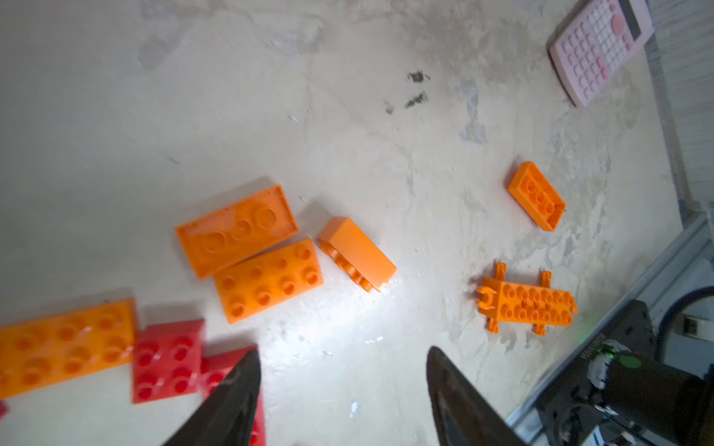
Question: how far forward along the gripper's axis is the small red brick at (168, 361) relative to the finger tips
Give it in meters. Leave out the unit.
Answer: 0.027

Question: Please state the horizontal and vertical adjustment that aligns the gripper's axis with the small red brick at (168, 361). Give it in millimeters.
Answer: left 93, down 39

